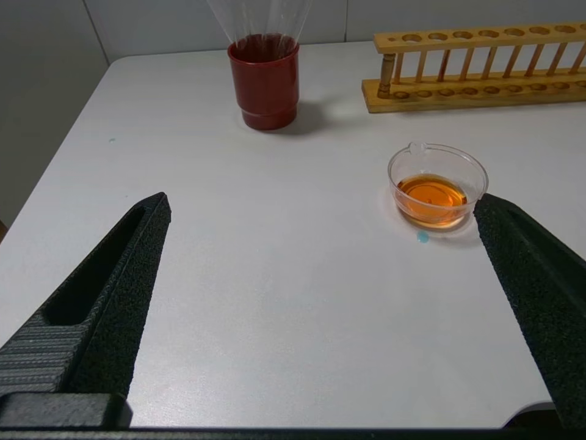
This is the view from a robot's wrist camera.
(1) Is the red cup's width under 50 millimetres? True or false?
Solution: false
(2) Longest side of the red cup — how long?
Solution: 110 millimetres
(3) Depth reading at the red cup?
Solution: 433 millimetres
